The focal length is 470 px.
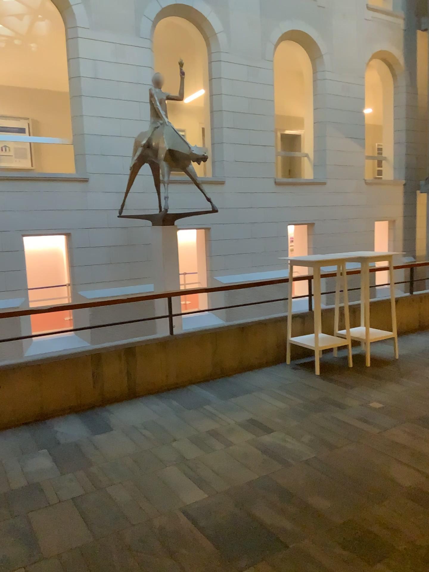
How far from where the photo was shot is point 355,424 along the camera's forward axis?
359 cm

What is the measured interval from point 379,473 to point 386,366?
2.28m

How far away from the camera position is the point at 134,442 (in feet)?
11.2

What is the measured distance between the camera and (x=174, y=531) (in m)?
2.41

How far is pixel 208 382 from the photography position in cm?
482

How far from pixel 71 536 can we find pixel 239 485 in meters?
0.97

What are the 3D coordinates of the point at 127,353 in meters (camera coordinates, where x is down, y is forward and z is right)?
(0.68, 4.42, -0.80)

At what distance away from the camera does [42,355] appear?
4.12 meters

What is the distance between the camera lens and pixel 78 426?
12.3ft

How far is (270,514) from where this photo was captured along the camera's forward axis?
8.30 ft

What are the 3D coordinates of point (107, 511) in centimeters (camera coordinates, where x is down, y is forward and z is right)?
(128, 262, -59)

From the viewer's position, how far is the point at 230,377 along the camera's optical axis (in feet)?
16.3

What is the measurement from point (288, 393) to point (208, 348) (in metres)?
0.97

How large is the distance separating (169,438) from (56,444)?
824 mm

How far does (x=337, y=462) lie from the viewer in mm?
3037

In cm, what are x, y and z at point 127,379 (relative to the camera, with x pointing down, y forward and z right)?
(93, 441, -80)

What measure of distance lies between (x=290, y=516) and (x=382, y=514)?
1.58ft
